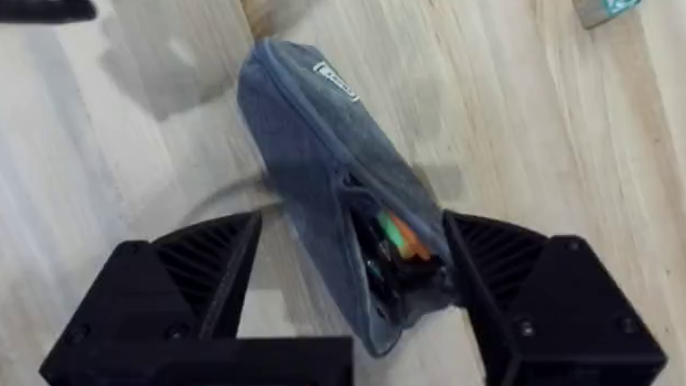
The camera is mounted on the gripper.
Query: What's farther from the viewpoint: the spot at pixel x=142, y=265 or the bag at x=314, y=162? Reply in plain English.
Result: Looking at the spot at pixel x=142, y=265 and the bag at x=314, y=162, the one further back is the bag at x=314, y=162.
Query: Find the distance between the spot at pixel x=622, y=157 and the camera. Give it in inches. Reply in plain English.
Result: Looking through the camera, the spot at pixel x=622, y=157 is about 13.8 in away.
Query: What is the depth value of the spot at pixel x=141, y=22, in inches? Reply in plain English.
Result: The estimated depth of the spot at pixel x=141, y=22 from the camera is 12.2 in.
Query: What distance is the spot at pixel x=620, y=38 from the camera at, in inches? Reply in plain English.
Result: The spot at pixel x=620, y=38 appears at a camera distance of 13.4 in.
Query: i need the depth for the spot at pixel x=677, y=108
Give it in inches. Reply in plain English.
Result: From where the picture was taken, the spot at pixel x=677, y=108 is about 13.8 in away.
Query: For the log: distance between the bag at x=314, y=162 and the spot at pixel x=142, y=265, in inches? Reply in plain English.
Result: The 3D distance between the bag at x=314, y=162 and the spot at pixel x=142, y=265 comes to 5.1 in.
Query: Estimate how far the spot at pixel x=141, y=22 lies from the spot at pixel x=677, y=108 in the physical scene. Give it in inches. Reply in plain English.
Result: The 3D distance between the spot at pixel x=677, y=108 and the spot at pixel x=141, y=22 comes to 17.9 in.
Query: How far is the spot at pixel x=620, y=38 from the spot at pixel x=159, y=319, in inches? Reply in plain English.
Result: The spot at pixel x=620, y=38 and the spot at pixel x=159, y=319 are 15.9 in apart.
